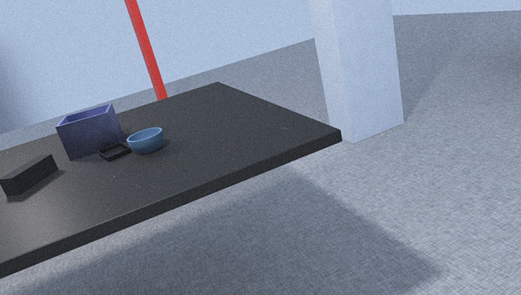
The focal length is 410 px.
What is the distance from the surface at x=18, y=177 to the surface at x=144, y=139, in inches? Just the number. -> 12.0
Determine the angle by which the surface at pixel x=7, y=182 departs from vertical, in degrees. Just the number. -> 0
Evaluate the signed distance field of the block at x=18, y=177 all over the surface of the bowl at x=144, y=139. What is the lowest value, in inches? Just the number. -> 8.3
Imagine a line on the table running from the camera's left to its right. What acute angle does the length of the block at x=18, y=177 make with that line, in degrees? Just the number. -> 75
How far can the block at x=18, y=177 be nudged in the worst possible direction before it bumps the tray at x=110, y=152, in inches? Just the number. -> 4.3
